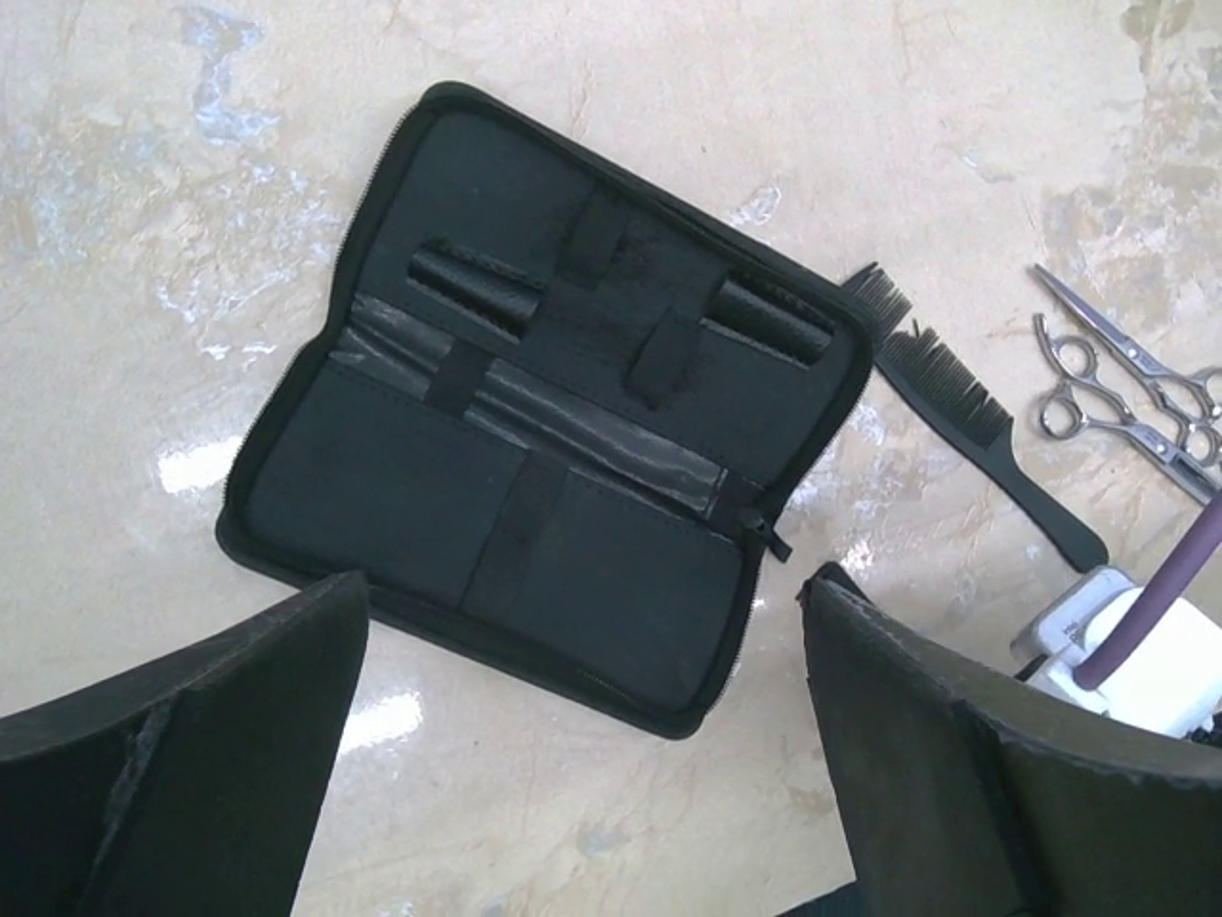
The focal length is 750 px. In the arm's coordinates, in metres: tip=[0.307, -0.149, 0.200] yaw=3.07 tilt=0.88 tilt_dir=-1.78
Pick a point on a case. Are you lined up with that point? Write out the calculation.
Case: at (558, 409)
Spot straight below the gripper: (530, 532)
Gap right in the picture ≈ 0.012 m
Gap up in the picture ≈ 0.053 m
Picture right, in the arm's axes = (cos(yaw), sin(yaw)) = (cos(3.07), sin(3.07)) = (-0.997, 0.072)
Picture up, in the arm's axes = (-sin(yaw), cos(yaw)) = (-0.072, -0.997)
Move = gap right × picture right + gap up × picture up = 0.012 × (-0.997, 0.072) + 0.053 × (-0.072, -0.997) = (-0.016, -0.052) m
Target = tip + move = (0.307, -0.149) + (-0.016, -0.052) = (0.291, -0.201) m
Distance to move = √((-0.016)² + (-0.052)²) = 0.054 m
Lined up (within 0.02 m)? 0.054 ≥ 0.02, so no
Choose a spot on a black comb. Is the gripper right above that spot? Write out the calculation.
Black comb: at (919, 363)
Spot straight below the gripper: (530, 532)
Gap right in the picture ≈ 0.192 m
Gap up in the picture ≈ 0.081 m
Picture right, in the arm's axes = (cos(yaw), sin(yaw)) = (cos(3.07), sin(3.07)) = (-0.997, 0.072)
Picture up, in the arm's axes = (-sin(yaw), cos(yaw)) = (-0.072, -0.997)
Move = gap right × picture right + gap up × picture up = 0.192 × (-0.997, 0.072) + 0.081 × (-0.072, -0.997) = (-0.197, -0.067) m
Target = tip + move = (0.307, -0.149) + (-0.197, -0.067) = (0.110, -0.216) m
Distance to move = √((-0.197)² + (-0.067)²) = 0.208 m
Lined up (within 0.02 m)? 0.208 ≥ 0.02, so no
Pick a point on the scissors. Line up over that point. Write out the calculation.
Scissors: at (1156, 447)
Spot straight below the gripper: (530, 532)
Gap right in the picture ≈ 0.330 m
Gap up in the picture ≈ 0.041 m
Picture right, in the arm's axes = (cos(yaw), sin(yaw)) = (cos(3.07), sin(3.07)) = (-0.997, 0.072)
Picture up, in the arm's axes = (-sin(yaw), cos(yaw)) = (-0.072, -0.997)
Move = gap right × picture right + gap up × picture up = 0.330 × (-0.997, 0.072) + 0.041 × (-0.072, -0.997) = (-0.332, -0.017) m
Target = tip + move = (0.307, -0.149) + (-0.332, -0.017) = (-0.025, -0.166) m
Distance to move = √((-0.332)² + (-0.017)²) = 0.332 m
Lined up already (within 0.02 m)? 0.332 ≥ 0.02, so no
